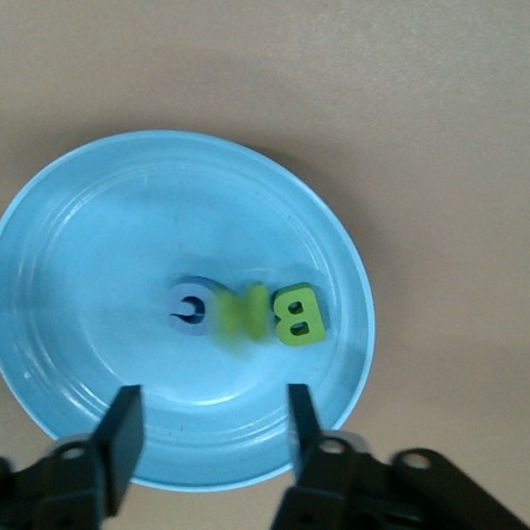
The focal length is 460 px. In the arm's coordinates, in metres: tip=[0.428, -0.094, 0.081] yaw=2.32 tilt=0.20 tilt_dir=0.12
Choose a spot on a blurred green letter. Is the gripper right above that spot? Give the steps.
Blurred green letter: at (242, 316)
Going straight down, the gripper lands at: (241, 314)
Offset right in the picture ≈ 0.000 m
Offset up in the picture ≈ -0.001 m
Picture right, in the arm's axes = (cos(yaw), sin(yaw)) = (cos(2.32), sin(2.32)) = (-0.681, 0.732)
Picture up, in the arm's axes = (-sin(yaw), cos(yaw)) = (-0.732, -0.681)
Move = offset right * picture right + offset up * picture up = 0.000 * (-0.681, 0.732) + (-0.001) * (-0.732, -0.681) = (0.001, 0.001) m
Goal = tip + move = (0.428, -0.094) + (0.001, 0.001) = (0.429, -0.093) m
Distance to move = sqrt(0.001^2 + 0.001^2) = 0.001 m
Lined up (within 0.02 m)? 0.001 < 0.02, so yes
